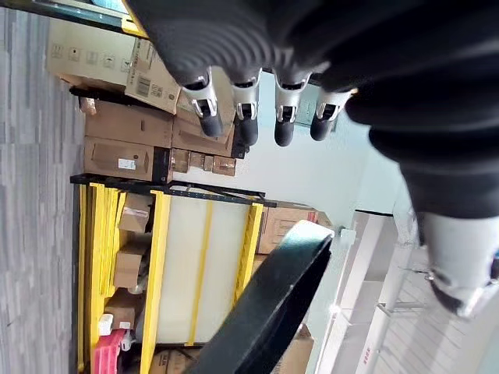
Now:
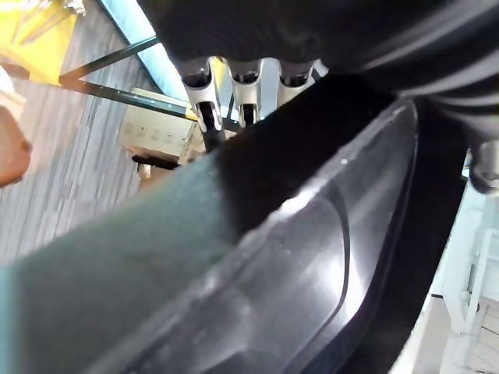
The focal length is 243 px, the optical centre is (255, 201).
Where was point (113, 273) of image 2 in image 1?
moved
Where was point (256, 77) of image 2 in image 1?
on the gripper
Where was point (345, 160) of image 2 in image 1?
moved
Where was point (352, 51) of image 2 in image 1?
on the gripper
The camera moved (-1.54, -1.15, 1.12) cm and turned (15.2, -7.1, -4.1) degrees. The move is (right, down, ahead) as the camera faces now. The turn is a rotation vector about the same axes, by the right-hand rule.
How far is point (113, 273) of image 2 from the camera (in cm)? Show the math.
Same point in image 1: it moved, so can't triangulate
Depth ≈ 5.5 cm
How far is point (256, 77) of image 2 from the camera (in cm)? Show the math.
Same point in image 1: it moves with the camera, so can't triangulate
Depth ≈ 10.8 cm
